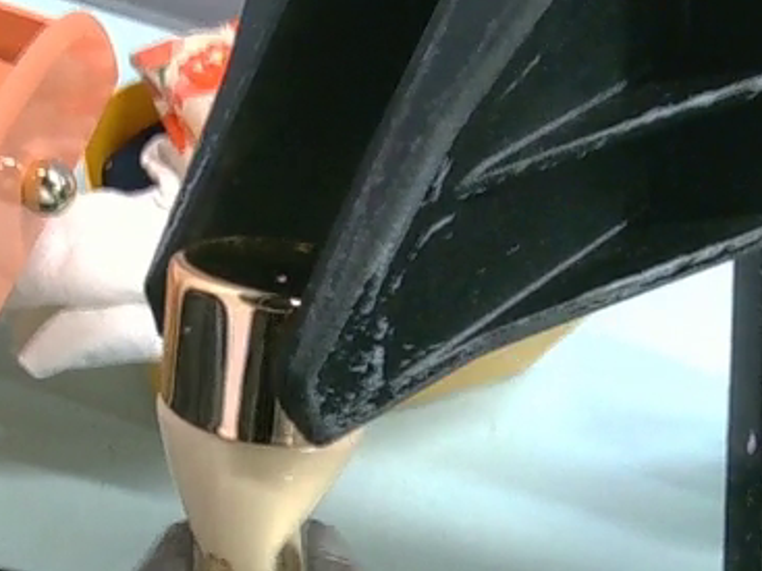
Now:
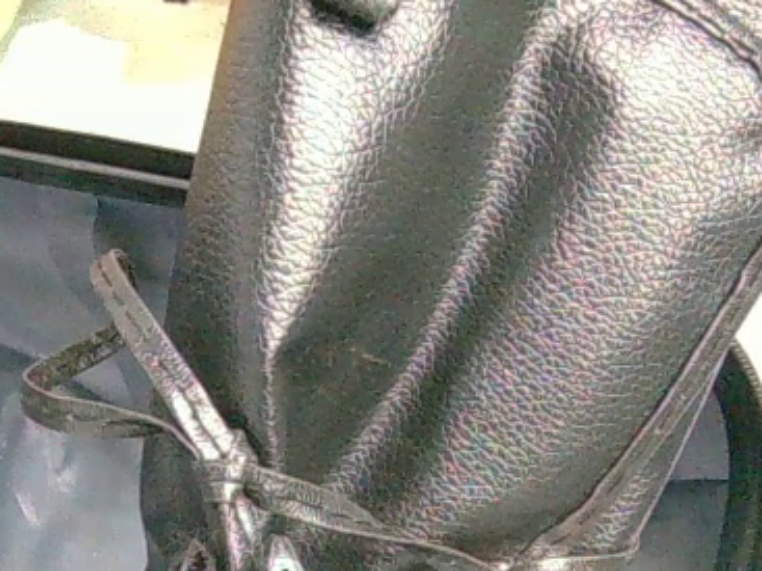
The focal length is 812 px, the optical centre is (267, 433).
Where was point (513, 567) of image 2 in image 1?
out of view
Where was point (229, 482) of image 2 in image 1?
out of view
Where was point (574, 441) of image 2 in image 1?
out of view
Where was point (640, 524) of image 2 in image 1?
out of view
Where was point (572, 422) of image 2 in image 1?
out of view
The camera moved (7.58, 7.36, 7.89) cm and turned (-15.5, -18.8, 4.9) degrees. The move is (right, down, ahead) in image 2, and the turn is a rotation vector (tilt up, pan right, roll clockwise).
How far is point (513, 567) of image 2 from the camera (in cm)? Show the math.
In image 1: out of view, so can't triangulate
Depth by eye: about 14.1 cm
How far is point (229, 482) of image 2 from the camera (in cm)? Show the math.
In image 1: out of view, so can't triangulate
Depth by eye: about 11.7 cm
